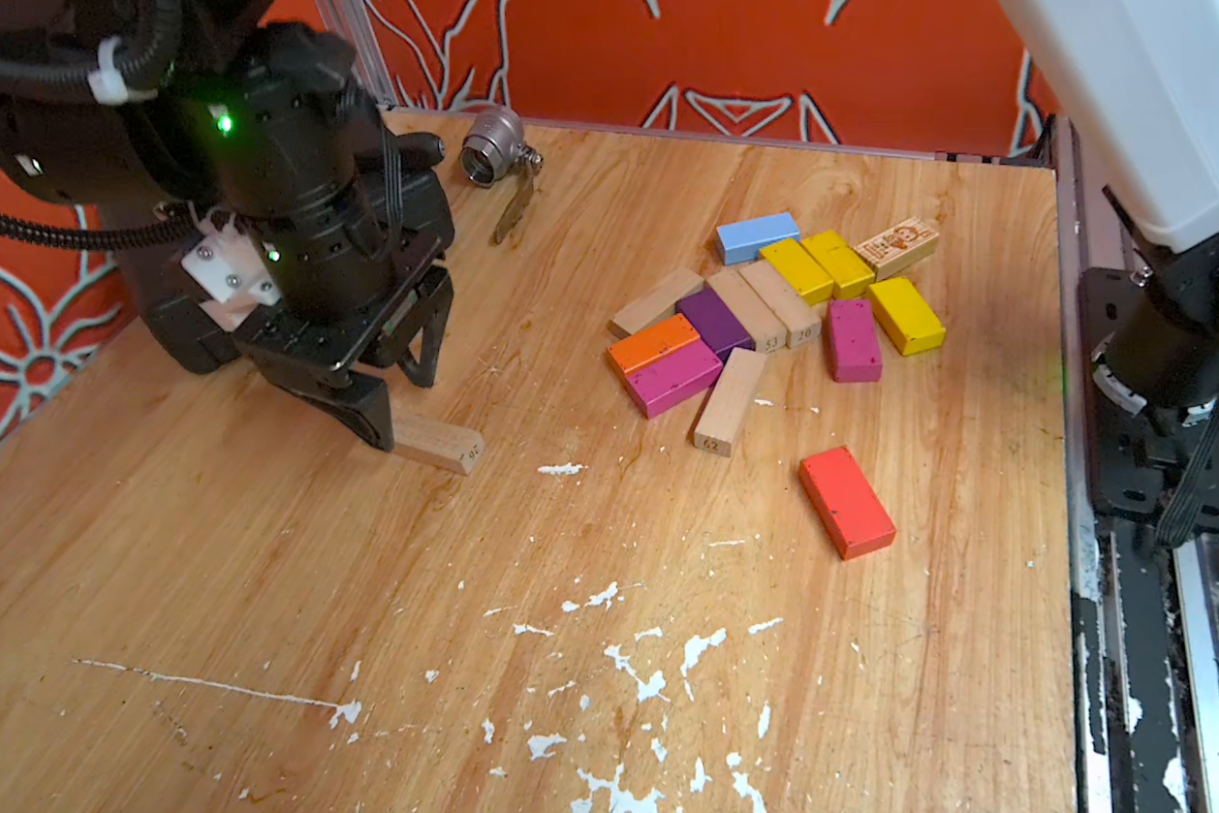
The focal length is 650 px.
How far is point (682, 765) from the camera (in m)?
0.314
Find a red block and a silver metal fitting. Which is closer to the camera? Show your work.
Red block: pixel (848, 502), depth ≈ 37.0 cm
Silver metal fitting: pixel (494, 146), depth ≈ 59.0 cm
Compare the depths: 37.0 < 59.0
Answer: red block
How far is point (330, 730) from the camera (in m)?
0.338
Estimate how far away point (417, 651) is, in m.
0.359
